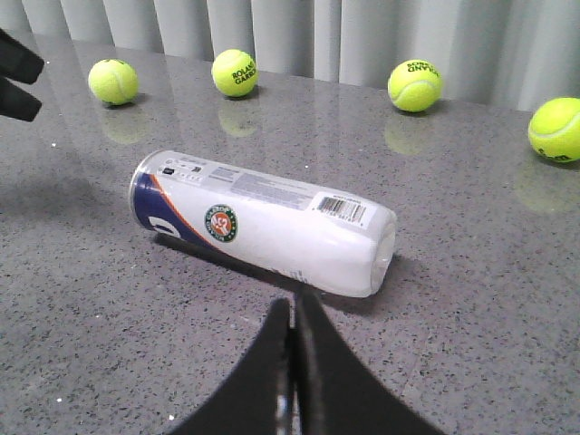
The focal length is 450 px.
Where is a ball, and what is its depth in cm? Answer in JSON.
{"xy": [415, 83], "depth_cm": 57.1}
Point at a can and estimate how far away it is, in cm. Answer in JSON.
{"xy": [321, 236], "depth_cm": 30.2}
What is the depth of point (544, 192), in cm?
43.9
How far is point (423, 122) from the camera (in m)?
0.585
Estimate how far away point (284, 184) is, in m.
0.331
